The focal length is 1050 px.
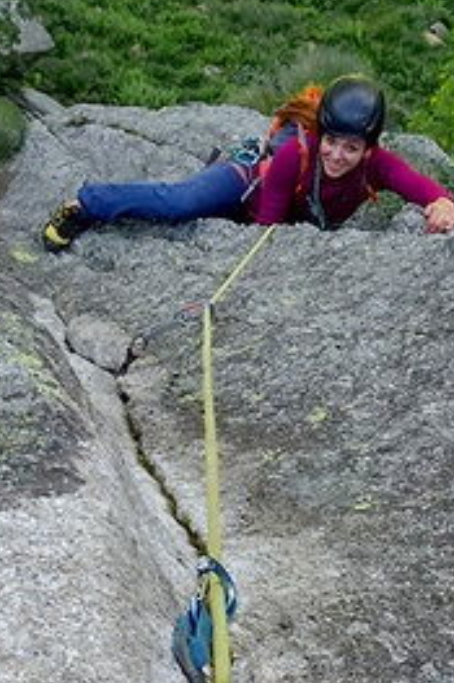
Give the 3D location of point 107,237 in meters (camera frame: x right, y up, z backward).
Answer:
(-0.86, 0.75, -7.79)

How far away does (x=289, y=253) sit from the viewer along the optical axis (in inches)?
273

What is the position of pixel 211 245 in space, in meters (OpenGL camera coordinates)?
(-0.10, 0.67, -7.50)

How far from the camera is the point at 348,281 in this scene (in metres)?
6.22

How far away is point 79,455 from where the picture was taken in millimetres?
3626

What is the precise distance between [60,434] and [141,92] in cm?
1596

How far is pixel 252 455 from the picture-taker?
15.2ft

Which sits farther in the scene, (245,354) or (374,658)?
(245,354)

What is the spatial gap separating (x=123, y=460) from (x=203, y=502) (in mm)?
368

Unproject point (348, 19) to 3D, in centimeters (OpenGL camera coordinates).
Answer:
(286, 747, -2475)

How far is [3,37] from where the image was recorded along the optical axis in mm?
16462

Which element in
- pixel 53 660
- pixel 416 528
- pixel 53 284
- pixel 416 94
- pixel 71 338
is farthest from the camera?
pixel 416 94

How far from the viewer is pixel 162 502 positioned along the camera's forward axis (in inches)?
165

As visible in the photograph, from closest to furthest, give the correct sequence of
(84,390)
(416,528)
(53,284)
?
(416,528) < (84,390) < (53,284)

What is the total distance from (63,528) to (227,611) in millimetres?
565

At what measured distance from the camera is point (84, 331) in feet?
20.2

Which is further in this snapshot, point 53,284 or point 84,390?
point 53,284

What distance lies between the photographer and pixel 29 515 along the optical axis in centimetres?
323

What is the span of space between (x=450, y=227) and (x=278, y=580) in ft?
14.2

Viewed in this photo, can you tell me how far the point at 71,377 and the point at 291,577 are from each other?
165 cm

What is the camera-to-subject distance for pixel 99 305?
22.4ft

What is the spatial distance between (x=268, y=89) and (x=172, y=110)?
3.07 meters

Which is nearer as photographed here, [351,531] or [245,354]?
[351,531]
